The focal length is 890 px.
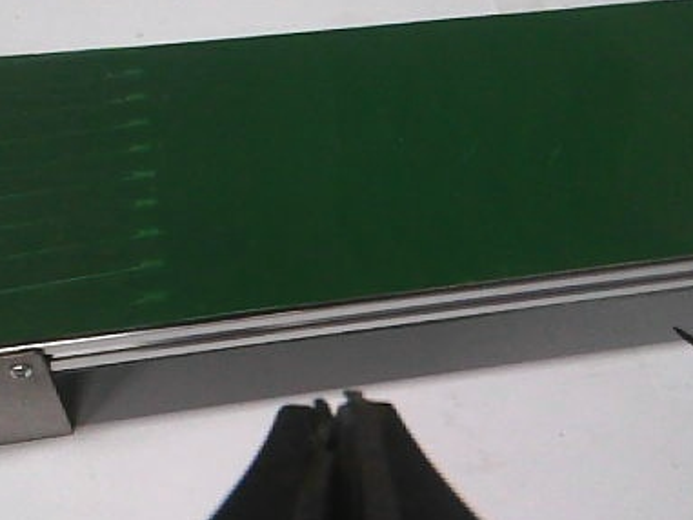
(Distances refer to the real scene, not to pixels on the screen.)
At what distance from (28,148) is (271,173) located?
101mm

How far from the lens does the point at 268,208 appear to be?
35.9cm

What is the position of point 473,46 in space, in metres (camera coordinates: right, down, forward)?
(0.060, -0.100, 0.419)

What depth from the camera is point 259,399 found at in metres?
0.386

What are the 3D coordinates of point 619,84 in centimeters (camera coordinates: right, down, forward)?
(12.4, -8.0, 41.0)

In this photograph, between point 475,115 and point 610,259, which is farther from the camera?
point 475,115

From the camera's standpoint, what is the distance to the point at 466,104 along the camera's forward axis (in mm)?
398

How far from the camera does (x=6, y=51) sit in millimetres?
490

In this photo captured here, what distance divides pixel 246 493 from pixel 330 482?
0.013 metres

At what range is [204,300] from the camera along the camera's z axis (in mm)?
332

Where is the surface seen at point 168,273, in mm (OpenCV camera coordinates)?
(-68, 5, 338)

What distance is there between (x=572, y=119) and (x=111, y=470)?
24.7 cm

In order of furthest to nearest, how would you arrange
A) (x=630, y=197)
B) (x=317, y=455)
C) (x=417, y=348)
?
1. (x=417, y=348)
2. (x=630, y=197)
3. (x=317, y=455)

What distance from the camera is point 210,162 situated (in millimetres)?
370

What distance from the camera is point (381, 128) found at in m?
0.386

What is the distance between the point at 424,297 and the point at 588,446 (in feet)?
0.349

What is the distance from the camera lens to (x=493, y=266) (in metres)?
0.348

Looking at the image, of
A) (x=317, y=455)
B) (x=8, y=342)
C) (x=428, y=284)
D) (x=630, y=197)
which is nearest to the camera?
(x=317, y=455)

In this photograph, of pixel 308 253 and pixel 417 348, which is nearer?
pixel 308 253

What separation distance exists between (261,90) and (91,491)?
18.4cm

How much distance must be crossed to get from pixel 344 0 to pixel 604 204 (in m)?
0.237

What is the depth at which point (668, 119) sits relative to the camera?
1.311 feet
